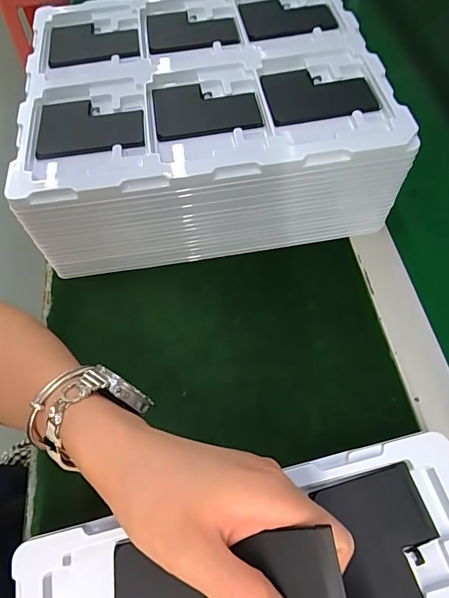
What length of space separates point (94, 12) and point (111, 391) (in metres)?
0.42

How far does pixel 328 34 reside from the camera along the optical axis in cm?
39.3

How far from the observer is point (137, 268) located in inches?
15.28

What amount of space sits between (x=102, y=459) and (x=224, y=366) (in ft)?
0.50

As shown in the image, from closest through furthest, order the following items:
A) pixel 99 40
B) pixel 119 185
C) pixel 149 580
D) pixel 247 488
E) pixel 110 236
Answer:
pixel 247 488
pixel 149 580
pixel 119 185
pixel 110 236
pixel 99 40

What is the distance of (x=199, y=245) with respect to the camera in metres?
0.37

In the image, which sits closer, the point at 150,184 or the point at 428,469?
the point at 428,469

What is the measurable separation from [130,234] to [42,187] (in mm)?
76

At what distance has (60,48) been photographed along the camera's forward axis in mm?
442

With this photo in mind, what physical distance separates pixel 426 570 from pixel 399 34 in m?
1.37

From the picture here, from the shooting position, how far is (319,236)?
386mm

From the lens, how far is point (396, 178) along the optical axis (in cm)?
33.2

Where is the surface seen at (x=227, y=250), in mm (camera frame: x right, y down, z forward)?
(3, -46, 385)

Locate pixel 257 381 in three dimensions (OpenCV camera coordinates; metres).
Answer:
(0.028, 0.069, 0.333)

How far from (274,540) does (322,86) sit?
35.1 cm

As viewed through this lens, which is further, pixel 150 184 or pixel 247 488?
pixel 150 184

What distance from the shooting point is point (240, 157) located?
0.31 m

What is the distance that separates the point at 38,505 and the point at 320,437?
21.5 centimetres

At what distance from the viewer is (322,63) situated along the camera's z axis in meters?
0.37

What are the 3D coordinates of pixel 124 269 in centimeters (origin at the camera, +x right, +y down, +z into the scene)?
(-9.7, -2.9, 38.6)

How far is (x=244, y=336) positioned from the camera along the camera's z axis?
352 mm

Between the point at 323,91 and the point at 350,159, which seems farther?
the point at 323,91

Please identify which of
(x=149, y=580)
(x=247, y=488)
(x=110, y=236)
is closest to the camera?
(x=247, y=488)
